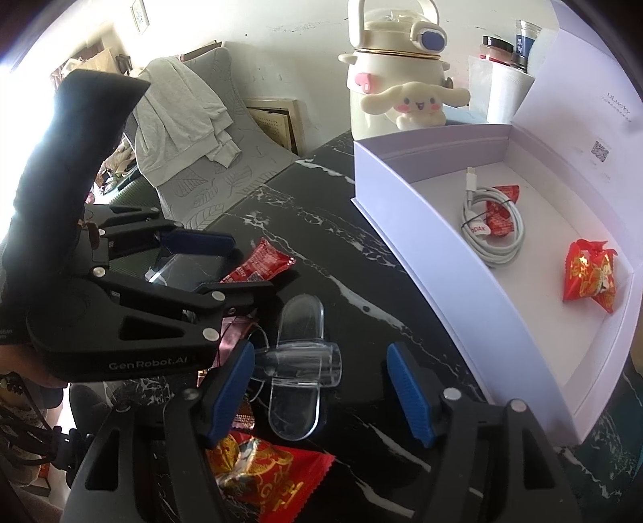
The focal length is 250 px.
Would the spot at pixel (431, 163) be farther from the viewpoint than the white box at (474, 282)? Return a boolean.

true

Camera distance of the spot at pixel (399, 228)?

around 14.4 cm

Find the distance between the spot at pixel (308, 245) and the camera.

around 17.7 cm

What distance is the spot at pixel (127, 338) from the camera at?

around 6.6 cm

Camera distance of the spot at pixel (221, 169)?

around 66.2 cm

